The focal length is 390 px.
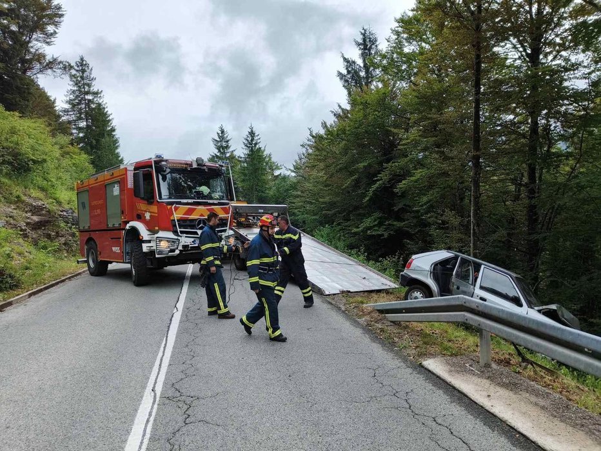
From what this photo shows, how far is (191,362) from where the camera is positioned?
4828 mm

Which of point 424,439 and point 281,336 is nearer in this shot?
point 424,439

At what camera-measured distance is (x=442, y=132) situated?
13.6 m

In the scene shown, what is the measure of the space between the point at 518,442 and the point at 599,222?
925 cm

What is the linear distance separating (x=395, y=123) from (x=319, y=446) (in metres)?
16.9

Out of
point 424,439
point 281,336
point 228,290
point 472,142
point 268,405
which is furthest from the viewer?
point 472,142

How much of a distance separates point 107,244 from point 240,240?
4.08m

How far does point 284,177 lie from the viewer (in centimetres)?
4250

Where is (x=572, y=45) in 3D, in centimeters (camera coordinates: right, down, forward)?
(717, -474, 1016)

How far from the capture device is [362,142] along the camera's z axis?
19.5 m

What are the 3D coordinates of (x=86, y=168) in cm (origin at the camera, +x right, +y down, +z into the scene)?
(-1846, -494, 3316)

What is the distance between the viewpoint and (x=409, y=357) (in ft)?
16.4

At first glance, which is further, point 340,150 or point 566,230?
point 340,150

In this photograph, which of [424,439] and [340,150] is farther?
[340,150]

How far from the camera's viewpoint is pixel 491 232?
13297mm

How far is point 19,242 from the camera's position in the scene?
47.5 feet

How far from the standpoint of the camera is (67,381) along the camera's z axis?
4.34 m

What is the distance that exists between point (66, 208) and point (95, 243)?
30.8 ft

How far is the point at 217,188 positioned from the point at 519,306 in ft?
26.0

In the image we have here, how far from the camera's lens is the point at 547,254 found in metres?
11.6

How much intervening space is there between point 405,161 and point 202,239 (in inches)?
445

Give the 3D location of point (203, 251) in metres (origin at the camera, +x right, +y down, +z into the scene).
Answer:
(-1.75, 0.48, 6.93)

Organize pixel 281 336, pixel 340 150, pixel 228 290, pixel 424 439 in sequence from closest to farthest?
1. pixel 424 439
2. pixel 281 336
3. pixel 228 290
4. pixel 340 150
